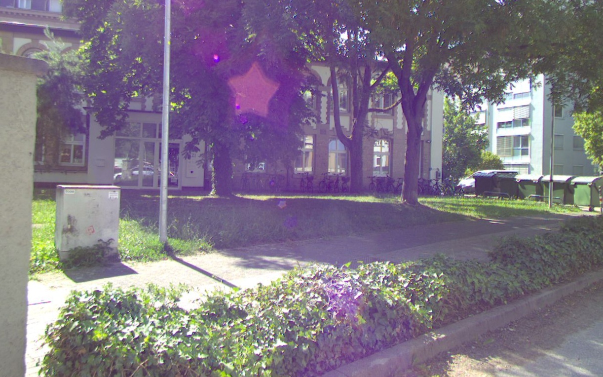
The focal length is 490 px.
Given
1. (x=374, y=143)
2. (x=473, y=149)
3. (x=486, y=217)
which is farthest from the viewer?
(x=473, y=149)

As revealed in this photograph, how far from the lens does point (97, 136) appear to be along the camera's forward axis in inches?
723

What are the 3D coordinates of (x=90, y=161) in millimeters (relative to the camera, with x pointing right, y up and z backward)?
(-10093, 1250, -22521)

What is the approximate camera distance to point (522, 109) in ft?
182

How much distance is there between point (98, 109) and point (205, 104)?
23.3ft

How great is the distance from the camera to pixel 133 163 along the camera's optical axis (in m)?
25.1

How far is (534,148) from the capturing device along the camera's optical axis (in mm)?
53638

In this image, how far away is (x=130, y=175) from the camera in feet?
81.9

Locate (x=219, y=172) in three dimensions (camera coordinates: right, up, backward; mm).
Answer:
(-3260, 597, -19122)

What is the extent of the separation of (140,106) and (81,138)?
345 centimetres

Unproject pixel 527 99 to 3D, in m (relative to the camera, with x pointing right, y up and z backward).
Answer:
(24.07, 9.28, -54.44)

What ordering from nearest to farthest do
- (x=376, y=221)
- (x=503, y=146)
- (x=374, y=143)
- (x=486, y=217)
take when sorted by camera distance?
1. (x=376, y=221)
2. (x=486, y=217)
3. (x=374, y=143)
4. (x=503, y=146)

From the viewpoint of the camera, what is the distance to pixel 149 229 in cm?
872

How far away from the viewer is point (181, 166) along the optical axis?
24086 millimetres

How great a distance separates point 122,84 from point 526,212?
14.6 m

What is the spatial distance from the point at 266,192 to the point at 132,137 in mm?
7116

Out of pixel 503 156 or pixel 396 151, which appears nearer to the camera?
pixel 396 151

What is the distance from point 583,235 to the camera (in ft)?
24.8

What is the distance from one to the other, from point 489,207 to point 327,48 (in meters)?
12.0

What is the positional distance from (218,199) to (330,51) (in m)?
10.4

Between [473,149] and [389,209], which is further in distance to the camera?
[473,149]

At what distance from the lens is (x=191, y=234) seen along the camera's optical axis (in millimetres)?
8551

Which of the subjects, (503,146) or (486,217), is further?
(503,146)
